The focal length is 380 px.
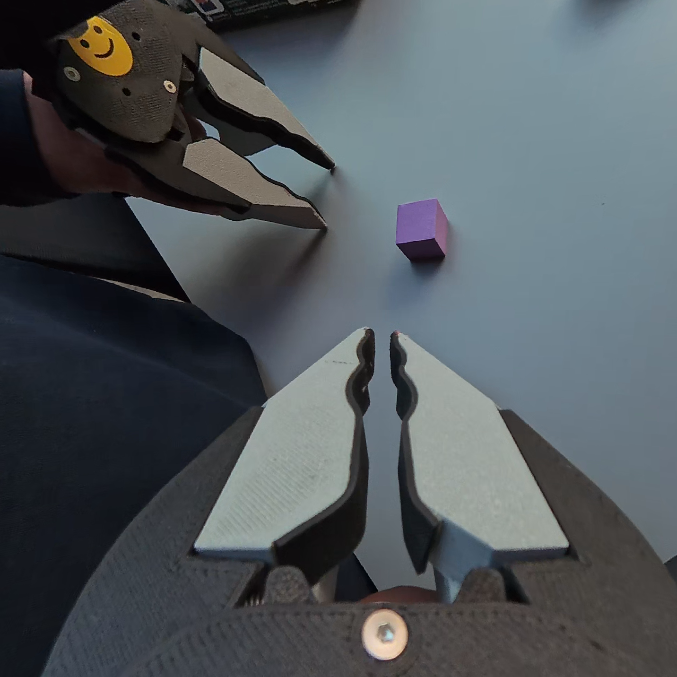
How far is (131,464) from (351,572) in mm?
138

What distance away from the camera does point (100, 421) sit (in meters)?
0.202

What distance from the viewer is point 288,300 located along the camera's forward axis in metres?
0.302

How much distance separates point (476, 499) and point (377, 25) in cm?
36.5

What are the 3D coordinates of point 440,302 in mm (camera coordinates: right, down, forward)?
(67, -21, 237)

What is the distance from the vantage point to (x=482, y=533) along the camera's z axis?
61 mm

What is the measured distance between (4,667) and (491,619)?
17.2 centimetres

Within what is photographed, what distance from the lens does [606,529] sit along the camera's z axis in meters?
0.059

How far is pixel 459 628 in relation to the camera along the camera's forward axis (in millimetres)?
45

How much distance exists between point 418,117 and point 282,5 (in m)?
0.178

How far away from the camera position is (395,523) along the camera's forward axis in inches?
8.64

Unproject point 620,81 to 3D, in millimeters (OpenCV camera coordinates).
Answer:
(161, -143, 211)

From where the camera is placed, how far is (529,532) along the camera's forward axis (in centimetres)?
6.0

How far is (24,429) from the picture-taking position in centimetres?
18.2

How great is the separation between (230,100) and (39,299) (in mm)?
162

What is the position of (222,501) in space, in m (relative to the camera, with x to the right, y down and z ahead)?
(-0.021, 0.031, 0.072)

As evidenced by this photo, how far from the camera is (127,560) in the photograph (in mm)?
63
